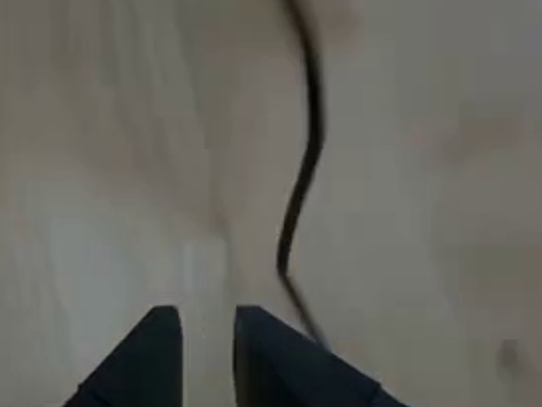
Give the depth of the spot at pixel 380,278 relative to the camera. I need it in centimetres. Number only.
16.5

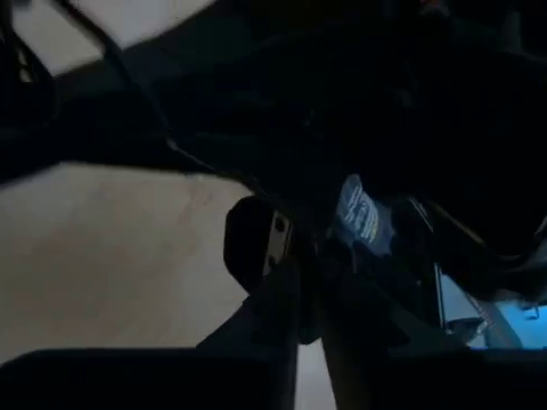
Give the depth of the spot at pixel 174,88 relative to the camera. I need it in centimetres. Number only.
8.4

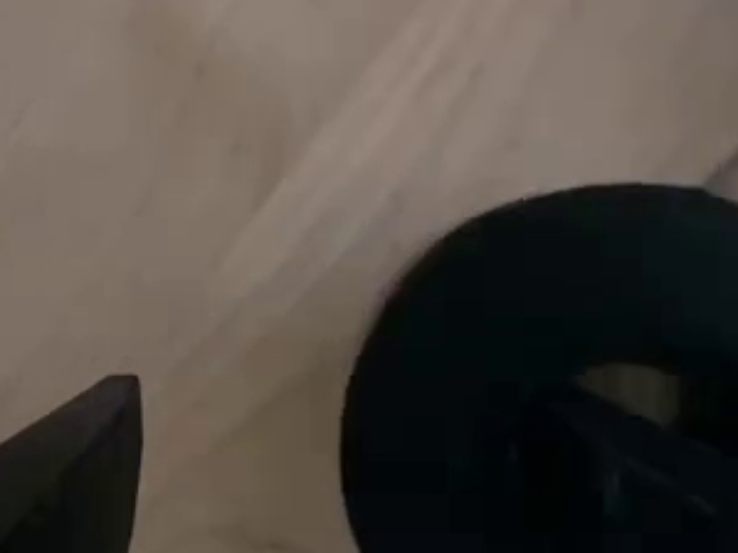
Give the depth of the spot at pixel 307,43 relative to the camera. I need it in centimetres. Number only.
14.1

